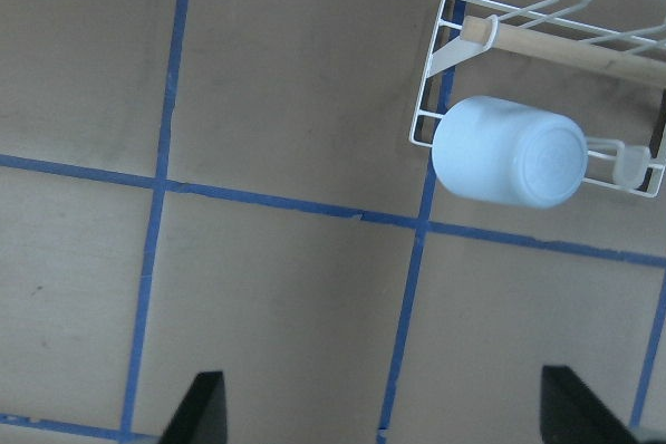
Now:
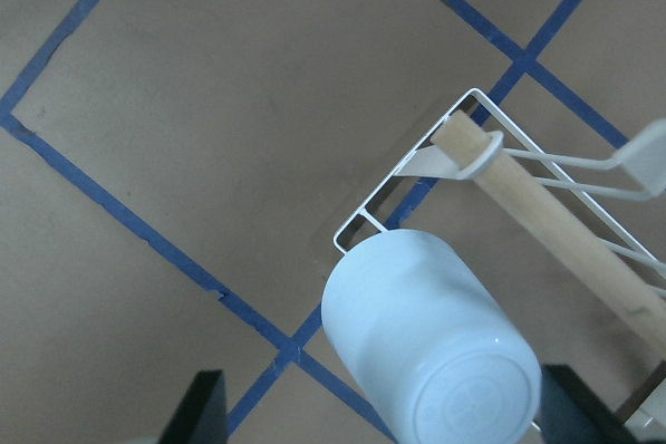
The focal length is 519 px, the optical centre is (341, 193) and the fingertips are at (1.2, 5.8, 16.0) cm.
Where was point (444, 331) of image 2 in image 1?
[517, 134]
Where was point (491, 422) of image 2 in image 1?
[566, 166]
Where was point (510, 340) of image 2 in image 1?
[555, 119]
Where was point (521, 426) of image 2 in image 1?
[583, 160]
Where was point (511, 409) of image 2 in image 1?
[573, 154]
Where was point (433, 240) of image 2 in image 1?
[479, 98]
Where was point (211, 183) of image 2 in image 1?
[314, 150]
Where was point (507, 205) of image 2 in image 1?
[517, 50]
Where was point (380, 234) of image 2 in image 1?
[443, 117]
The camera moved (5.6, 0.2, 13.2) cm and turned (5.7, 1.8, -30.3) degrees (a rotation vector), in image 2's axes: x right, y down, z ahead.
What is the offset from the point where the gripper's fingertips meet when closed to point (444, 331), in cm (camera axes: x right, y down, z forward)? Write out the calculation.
In image 1: (517, 134)
Lens distortion: small
With the camera's turn undone = (517, 134) rotated by (-5.7, -1.8, 30.3) degrees = (492, 276)
Disparity in y = 276 - 331 = -55 px
Pixels from centre = 276 - 193 = 83 px
Depth = (focal length × move down - pixels from centre × move ahead) / disparity = (519 × 0.2 - 83 × 13.2) / (-55) = (103.8 - 1095.6) / (-55) = -991.8 / (-55) = 18.0 cm
Right of the camera = (x - centre x) × depth / focal length = (444 - 341) × 18.0 / 519 = 3.6 cm
Down from the camera = (y - centre y) × depth / focal length = (331 - 193) × 18.0 / 519 = 4.8 cm
Offset = (right, down, depth) - fingertips = (3.6, 4.8, 18.0) - (1.2, 5.8, 16.0) = (2.4, -1.0, 2.0) cm
If I closed now, would that point be between the fingertips? no
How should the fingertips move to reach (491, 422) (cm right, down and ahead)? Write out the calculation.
In image 1: (566, 166)
Lens distortion: small
With the camera's turn undone = (566, 166) rotated by (-5.7, -1.8, 30.3) degrees = (520, 328)
Disparity in y = 328 - 422 = -94 px
Pixels from centre = 328 - 193 = 135 px
Depth = (focal length × move down - pixels from centre × move ahead) / disparity = (519 × 0.2 - 135 × 13.2) / (-94) = (103.8 - 1782) / (-94) = -1678.2 / (-94) = 17.9 cm
Right of the camera = (x - centre x) × depth / focal length = (491 - 341) × 17.9 / 519 = 5.2 cm
Down from the camera = (y - centre y) × depth / focal length = (422 - 193) × 17.9 / 519 = 7.9 cm
Offset = (right, down, depth) - fingertips = (5.2, 7.9, 17.9) - (1.2, 5.8, 16.0) = (4.0, 2.1, 1.9) cm
If I closed now, would that point be between the fingertips? no
